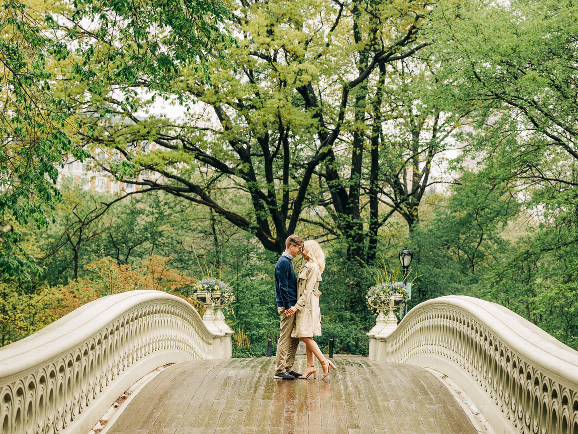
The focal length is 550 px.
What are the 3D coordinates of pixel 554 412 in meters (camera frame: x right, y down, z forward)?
(1.82, 1.33, 3.76)

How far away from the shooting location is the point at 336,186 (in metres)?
22.5

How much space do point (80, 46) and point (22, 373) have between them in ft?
28.5

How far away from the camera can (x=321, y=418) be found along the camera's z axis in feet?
17.2

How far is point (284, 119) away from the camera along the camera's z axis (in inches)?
667

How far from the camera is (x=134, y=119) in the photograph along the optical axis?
18.8 m

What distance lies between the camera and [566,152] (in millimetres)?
17852

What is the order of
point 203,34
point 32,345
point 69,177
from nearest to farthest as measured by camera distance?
1. point 32,345
2. point 203,34
3. point 69,177

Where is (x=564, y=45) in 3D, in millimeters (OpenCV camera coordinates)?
(6596, -4107, 13170)

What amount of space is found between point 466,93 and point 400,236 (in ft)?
40.9

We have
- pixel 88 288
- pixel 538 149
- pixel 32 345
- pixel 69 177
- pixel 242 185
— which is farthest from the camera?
pixel 69 177

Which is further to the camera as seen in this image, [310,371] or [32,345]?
[310,371]

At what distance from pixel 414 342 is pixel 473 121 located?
9.24 meters

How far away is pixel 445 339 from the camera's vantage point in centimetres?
810

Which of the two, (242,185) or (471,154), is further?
(242,185)

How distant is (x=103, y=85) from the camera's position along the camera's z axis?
29.1ft

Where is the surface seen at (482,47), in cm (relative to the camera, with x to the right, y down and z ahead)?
(481, -420, 1368)

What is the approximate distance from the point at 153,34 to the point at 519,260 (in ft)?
38.9

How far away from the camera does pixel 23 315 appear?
20.0 metres

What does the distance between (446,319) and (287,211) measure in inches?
530

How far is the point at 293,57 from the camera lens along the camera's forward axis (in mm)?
16998

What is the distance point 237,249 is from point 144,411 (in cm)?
1811

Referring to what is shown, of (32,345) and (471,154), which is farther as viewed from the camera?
(471,154)
